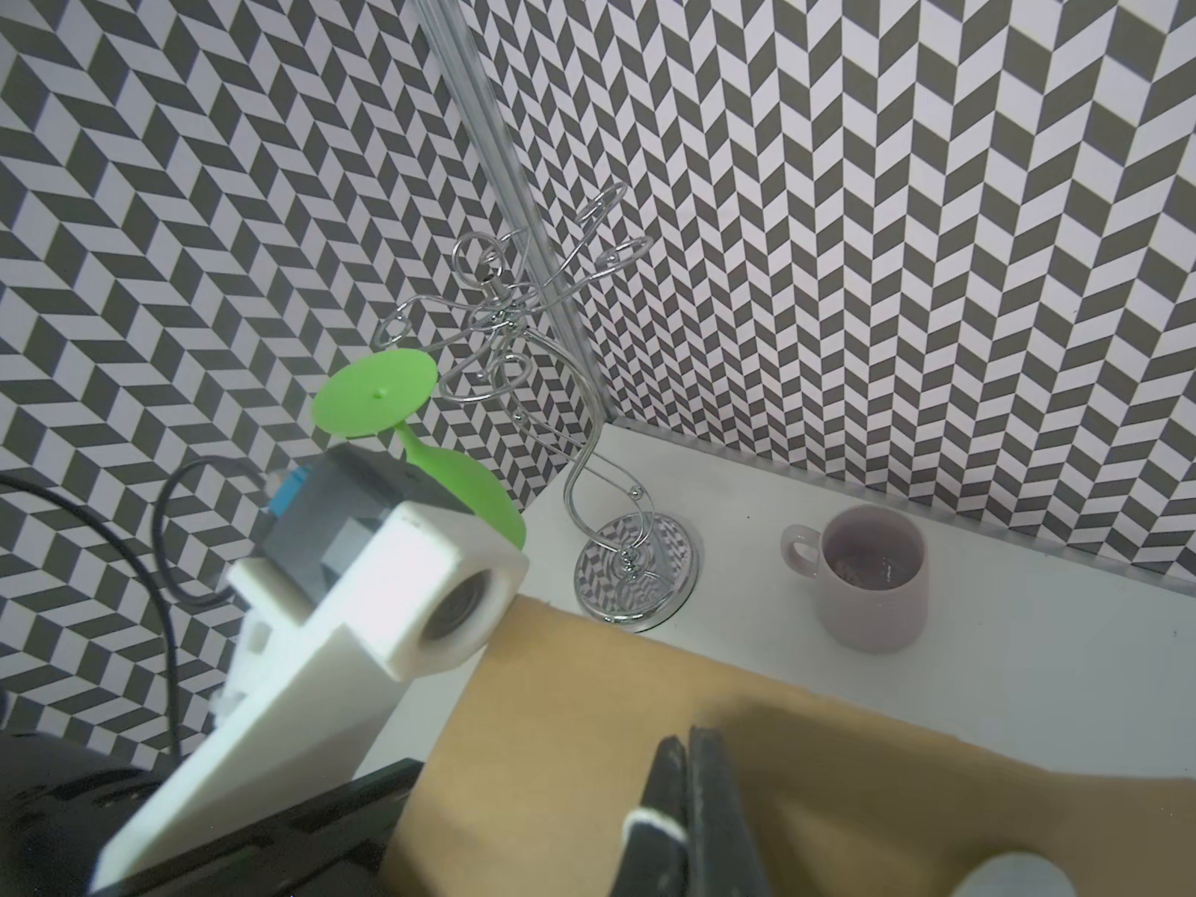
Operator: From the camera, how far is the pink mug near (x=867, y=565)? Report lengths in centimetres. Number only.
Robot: 47.4
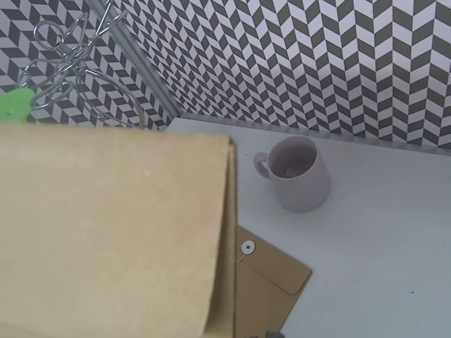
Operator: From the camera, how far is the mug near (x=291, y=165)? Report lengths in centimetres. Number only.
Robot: 55.4
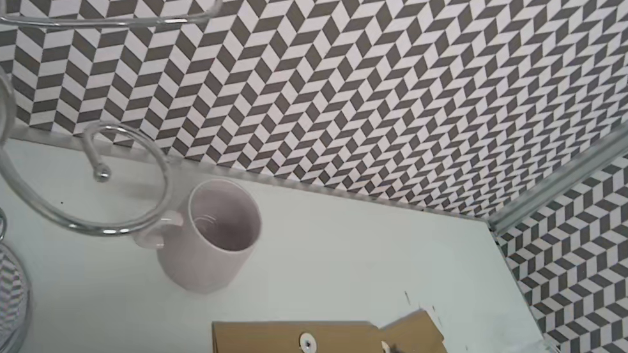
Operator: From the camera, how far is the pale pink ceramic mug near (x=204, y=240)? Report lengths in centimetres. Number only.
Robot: 45.5
